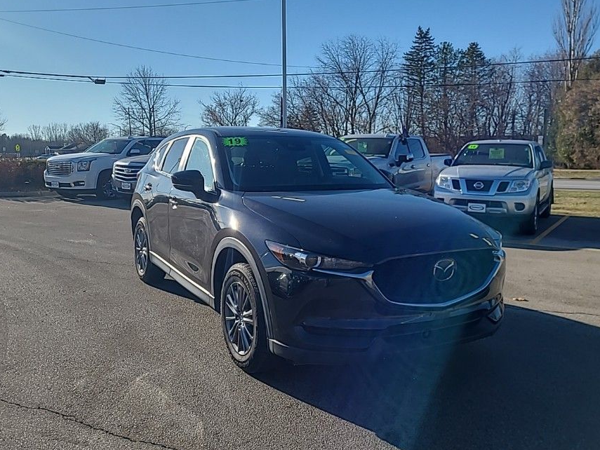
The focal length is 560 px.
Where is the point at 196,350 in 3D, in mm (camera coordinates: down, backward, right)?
(1004, -4530, -831)

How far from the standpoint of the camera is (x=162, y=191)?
5.78 meters

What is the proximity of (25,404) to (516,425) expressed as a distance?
304 centimetres

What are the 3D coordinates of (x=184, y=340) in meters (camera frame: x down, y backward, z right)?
(0.97, -4.75, -0.97)

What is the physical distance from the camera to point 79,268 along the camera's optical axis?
294 inches

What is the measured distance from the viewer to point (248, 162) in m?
4.90

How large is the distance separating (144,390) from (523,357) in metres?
2.82

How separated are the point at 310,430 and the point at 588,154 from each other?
43.2 m

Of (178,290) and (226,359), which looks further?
(178,290)

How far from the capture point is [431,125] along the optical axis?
51621mm

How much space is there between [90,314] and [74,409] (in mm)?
2043

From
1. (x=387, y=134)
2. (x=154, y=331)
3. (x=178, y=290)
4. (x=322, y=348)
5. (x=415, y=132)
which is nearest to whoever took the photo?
(x=322, y=348)

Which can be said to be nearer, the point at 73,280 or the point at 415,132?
the point at 73,280

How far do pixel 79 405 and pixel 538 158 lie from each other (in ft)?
33.4

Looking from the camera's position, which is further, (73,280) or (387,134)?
(387,134)

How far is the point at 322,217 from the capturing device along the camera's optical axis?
12.3ft

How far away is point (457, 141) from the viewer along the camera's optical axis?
50.9 m

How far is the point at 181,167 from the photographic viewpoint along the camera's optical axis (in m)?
5.62

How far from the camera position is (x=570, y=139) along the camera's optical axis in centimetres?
4118

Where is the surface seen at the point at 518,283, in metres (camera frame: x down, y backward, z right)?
(0.70, -6.62, 2.62)

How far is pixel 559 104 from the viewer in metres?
42.6

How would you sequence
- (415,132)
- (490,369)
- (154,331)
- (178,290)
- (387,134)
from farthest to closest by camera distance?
(415,132), (387,134), (178,290), (154,331), (490,369)

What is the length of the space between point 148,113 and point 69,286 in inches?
1779
